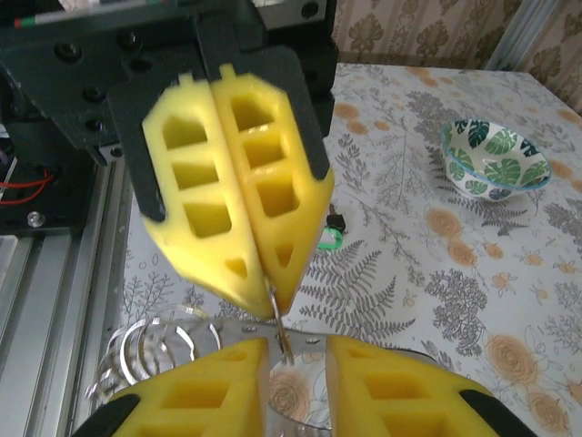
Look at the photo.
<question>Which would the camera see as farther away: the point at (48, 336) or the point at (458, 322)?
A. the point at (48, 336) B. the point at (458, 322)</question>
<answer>B</answer>
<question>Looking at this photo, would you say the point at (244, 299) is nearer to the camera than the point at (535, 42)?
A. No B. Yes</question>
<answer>B</answer>
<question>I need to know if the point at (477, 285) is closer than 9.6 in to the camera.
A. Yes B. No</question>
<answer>B</answer>
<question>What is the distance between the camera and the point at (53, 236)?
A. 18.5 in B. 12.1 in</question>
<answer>B</answer>
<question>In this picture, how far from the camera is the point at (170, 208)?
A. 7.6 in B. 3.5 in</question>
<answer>B</answer>
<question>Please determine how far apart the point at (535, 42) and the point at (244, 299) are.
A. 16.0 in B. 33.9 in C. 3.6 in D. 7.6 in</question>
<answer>B</answer>
